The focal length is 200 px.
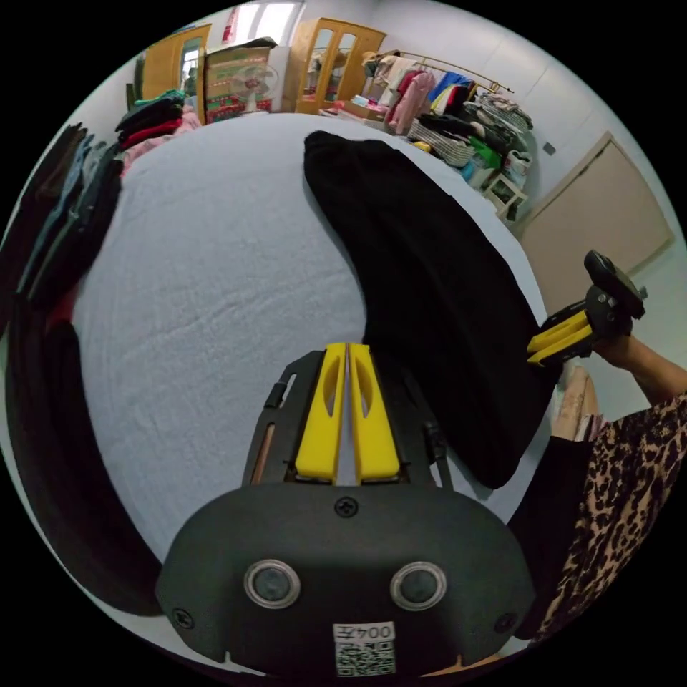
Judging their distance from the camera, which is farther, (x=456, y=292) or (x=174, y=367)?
(x=456, y=292)

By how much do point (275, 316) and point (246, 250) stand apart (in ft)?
0.314

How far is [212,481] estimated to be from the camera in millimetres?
137

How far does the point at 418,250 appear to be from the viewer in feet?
0.764

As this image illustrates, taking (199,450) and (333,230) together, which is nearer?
(199,450)

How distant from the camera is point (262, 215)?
225 millimetres

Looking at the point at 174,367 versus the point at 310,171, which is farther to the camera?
the point at 310,171

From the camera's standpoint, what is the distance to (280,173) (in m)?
0.262

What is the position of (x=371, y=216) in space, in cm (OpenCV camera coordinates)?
(3.5, -18.2, 23.9)

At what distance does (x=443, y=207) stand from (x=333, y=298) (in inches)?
11.33

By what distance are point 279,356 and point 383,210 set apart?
0.786 feet

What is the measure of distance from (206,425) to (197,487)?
63mm

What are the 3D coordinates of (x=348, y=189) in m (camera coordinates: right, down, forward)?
(0.004, -0.239, 0.246)

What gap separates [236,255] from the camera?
0.200m

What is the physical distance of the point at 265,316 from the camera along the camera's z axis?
0.192 m

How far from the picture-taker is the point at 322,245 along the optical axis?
23.4 cm

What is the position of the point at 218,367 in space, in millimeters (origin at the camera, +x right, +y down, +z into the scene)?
(-118, 15, 167)

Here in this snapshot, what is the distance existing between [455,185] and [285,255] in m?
0.589

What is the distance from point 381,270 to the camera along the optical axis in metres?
0.227

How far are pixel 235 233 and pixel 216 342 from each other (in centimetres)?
14.4

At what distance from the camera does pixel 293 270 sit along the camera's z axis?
0.701ft
